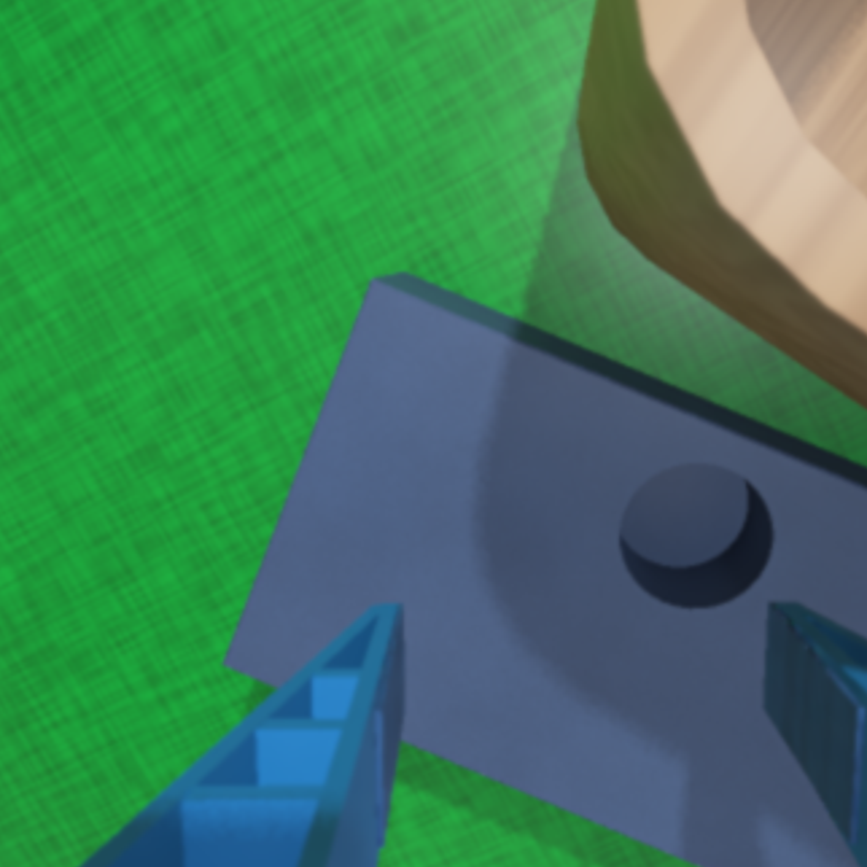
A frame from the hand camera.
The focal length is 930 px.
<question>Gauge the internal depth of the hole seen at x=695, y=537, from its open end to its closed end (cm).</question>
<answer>2.2 cm.</answer>
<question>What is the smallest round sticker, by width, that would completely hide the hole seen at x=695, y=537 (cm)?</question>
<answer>2.7 cm.</answer>
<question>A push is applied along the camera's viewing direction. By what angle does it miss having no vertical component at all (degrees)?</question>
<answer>76°.</answer>
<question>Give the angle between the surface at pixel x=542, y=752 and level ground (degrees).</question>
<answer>0°.</answer>
